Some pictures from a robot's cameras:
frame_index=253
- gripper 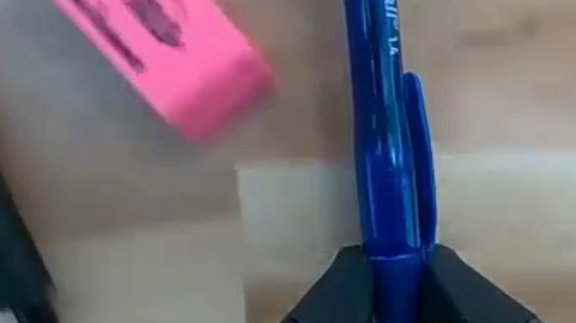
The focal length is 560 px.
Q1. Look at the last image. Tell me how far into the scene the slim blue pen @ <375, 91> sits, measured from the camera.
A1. 95 mm

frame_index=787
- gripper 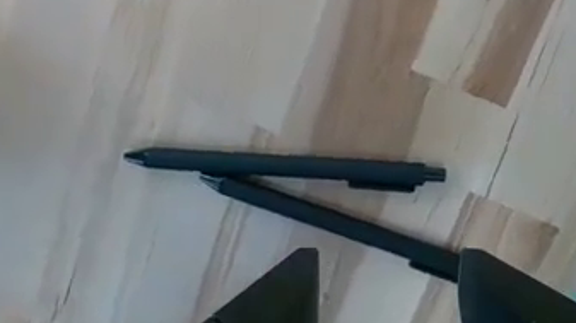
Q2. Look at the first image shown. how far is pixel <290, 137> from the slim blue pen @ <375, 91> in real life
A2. 21 mm

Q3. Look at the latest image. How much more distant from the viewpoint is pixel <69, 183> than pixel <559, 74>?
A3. 55 mm

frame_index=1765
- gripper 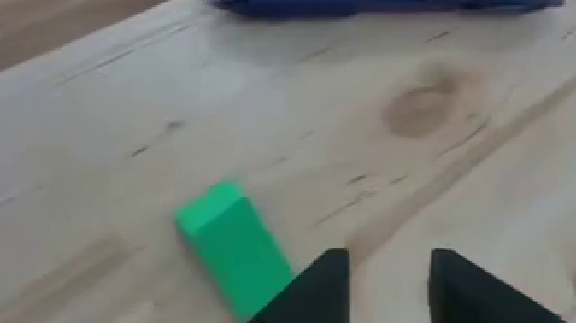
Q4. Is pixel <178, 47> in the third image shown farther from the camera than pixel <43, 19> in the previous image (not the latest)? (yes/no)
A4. No

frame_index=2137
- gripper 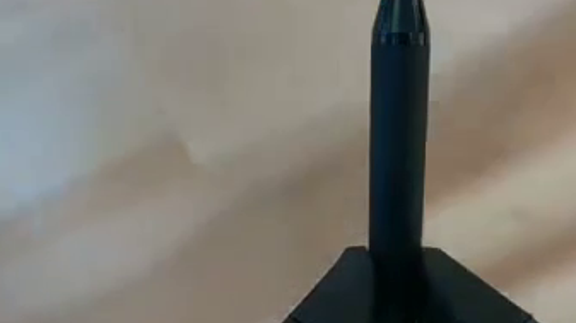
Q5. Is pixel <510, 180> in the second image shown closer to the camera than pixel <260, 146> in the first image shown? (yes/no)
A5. No

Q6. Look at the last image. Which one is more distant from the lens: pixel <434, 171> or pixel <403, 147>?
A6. Pixel <434, 171>

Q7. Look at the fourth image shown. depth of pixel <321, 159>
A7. 167 mm

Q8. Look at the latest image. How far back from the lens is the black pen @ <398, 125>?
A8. 92 mm

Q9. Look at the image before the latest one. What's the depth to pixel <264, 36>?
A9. 170 mm

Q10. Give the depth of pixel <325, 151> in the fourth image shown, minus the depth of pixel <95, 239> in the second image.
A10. -115 mm

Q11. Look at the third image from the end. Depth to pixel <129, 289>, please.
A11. 282 mm

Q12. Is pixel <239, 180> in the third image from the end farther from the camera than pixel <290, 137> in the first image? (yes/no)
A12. Yes

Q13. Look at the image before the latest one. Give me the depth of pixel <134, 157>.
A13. 156 mm

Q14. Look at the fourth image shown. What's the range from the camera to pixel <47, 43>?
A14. 153 mm

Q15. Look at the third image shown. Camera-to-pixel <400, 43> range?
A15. 190 mm

